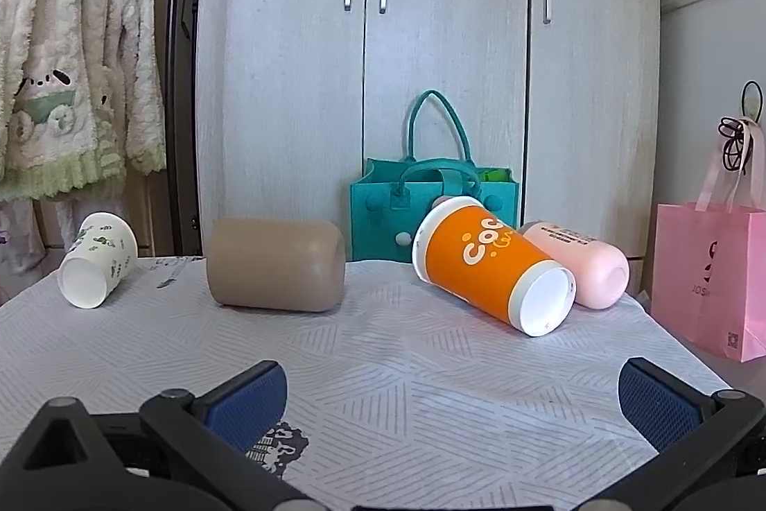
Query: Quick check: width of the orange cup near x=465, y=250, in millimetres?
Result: 69 mm
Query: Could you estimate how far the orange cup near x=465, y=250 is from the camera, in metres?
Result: 0.426 m
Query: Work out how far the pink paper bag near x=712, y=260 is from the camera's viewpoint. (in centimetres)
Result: 88.8 cm
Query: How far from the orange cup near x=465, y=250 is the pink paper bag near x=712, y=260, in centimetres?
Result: 67.1 cm
